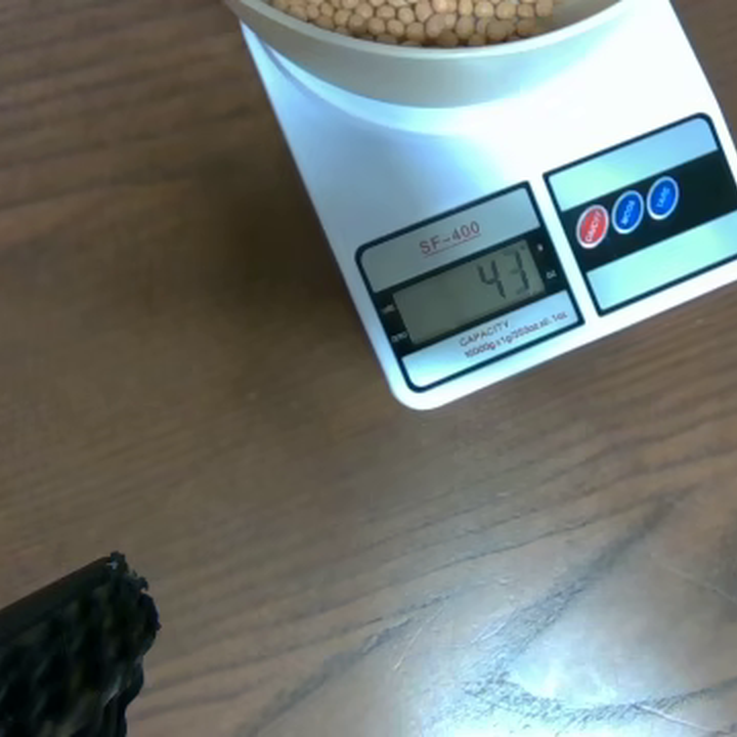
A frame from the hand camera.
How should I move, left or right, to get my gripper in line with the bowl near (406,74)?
Left
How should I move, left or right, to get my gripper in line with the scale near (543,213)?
Right
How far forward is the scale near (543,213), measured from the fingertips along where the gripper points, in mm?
167 mm
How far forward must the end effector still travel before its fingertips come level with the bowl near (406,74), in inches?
4.3 in
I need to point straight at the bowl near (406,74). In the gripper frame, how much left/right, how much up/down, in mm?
Left 13 mm and up 65 mm
